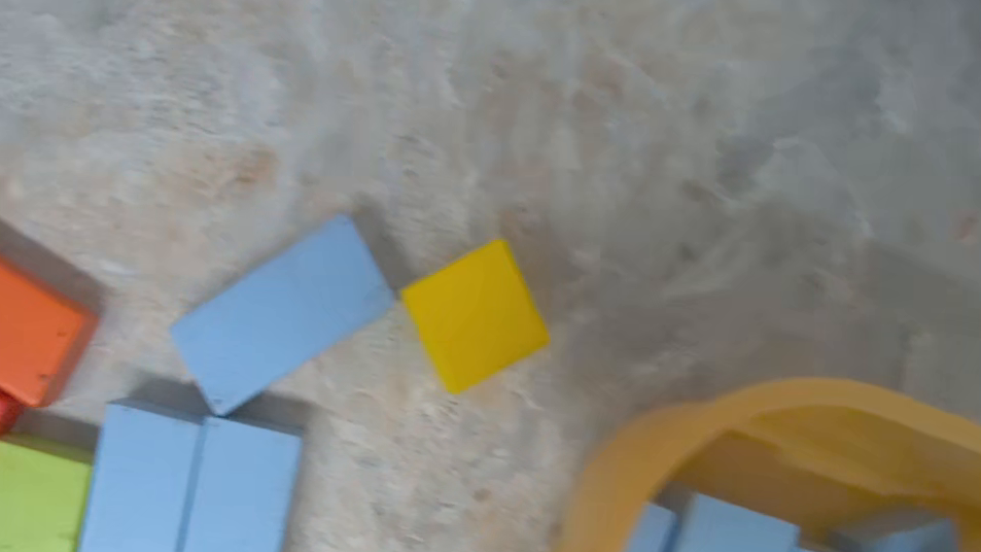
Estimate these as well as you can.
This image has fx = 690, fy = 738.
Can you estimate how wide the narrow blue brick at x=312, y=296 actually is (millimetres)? 29 millimetres
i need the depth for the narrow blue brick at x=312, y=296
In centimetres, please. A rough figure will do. 20 centimetres
